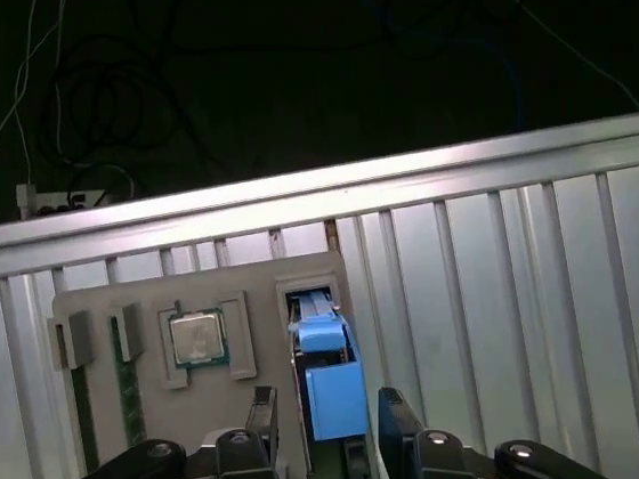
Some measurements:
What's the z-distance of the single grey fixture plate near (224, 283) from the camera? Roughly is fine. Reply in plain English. I'd estimate 311 millimetres.
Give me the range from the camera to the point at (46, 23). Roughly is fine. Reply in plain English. About 1113 millimetres.
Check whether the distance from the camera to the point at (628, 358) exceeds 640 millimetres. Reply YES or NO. NO
